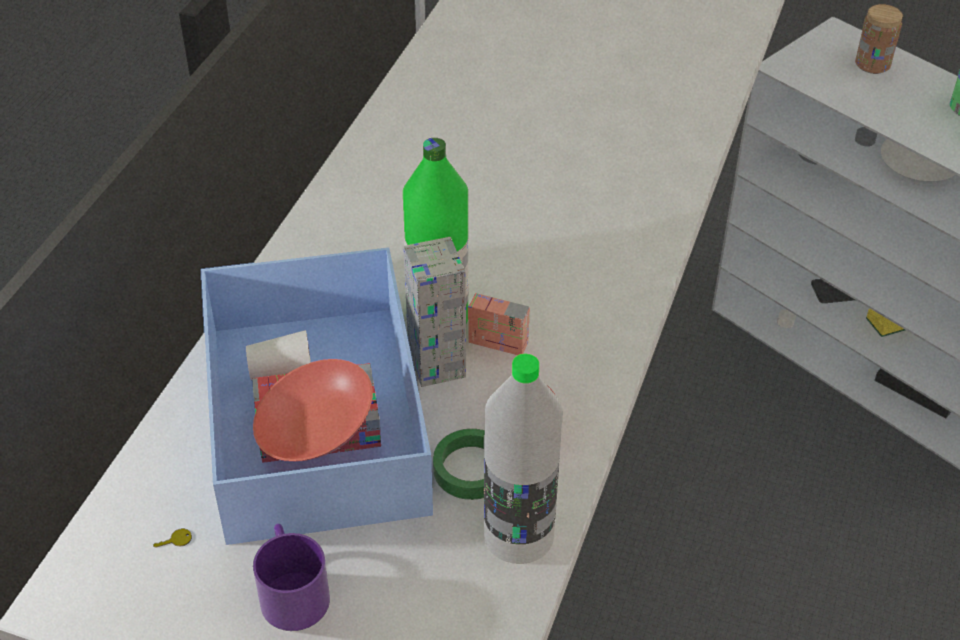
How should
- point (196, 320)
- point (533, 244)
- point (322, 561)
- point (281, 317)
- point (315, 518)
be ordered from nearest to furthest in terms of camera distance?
point (322, 561)
point (315, 518)
point (281, 317)
point (533, 244)
point (196, 320)

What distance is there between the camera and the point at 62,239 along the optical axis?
1876 millimetres

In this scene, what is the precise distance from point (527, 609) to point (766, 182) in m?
1.57

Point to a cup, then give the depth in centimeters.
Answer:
(278, 355), 181.0 centimeters

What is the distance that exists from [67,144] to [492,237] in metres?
2.00

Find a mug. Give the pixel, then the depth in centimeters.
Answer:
[291,572], 165.5 centimeters

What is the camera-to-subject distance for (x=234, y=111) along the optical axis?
228.4 cm

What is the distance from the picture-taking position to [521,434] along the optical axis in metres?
1.50

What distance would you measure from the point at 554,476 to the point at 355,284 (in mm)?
497

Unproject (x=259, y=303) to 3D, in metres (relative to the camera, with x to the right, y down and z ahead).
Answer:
(-0.312, -0.023, 1.927)

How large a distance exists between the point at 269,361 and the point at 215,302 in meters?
0.16

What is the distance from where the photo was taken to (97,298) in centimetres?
200.5

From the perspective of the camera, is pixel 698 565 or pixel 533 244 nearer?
pixel 533 244

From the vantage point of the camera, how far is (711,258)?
3.38m

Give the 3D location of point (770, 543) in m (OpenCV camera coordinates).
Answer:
(0.591, 0.455, 2.773)

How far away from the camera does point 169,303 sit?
2.23 m

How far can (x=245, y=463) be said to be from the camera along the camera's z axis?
1.78 meters

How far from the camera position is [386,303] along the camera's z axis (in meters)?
1.97

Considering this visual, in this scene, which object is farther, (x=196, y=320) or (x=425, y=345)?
(x=196, y=320)
